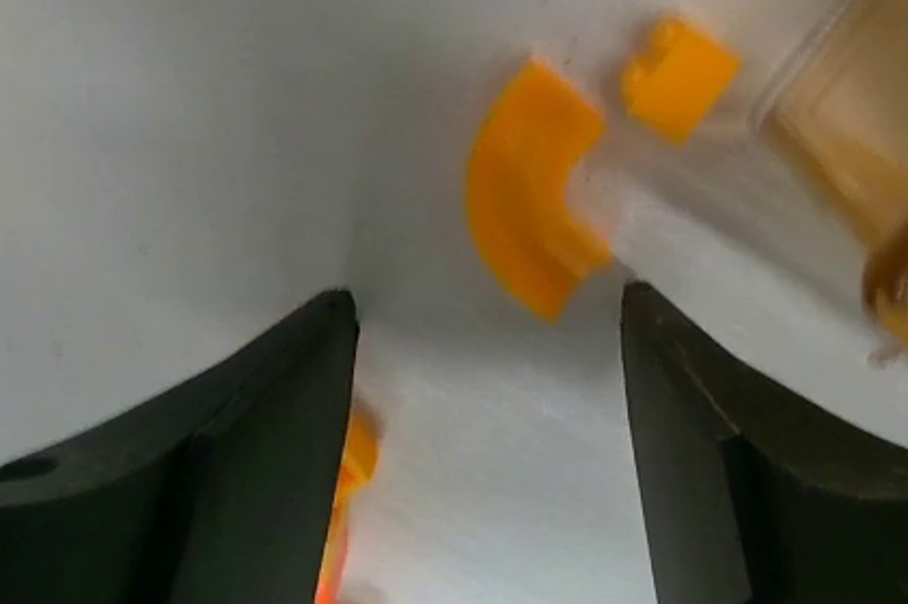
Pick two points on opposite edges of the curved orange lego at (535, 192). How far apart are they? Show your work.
True span ≈ 4.3 cm
Endpoints: (529, 61), (542, 315)
Apparent span = √((542 − 529)² + (315 − 61)²) = 254 px
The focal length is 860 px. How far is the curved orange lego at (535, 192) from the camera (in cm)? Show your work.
Depth = focal length × true span / apparent span = 860 × 4.3 / 254 = 14.6 cm
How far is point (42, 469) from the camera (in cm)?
7.5
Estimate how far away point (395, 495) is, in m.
0.17
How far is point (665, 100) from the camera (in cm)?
12.5
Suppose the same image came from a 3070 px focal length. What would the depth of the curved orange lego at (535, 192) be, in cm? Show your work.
Depth = focal length × true span / apparent span = 3070 × 4.3 / 254 = 52.0 cm
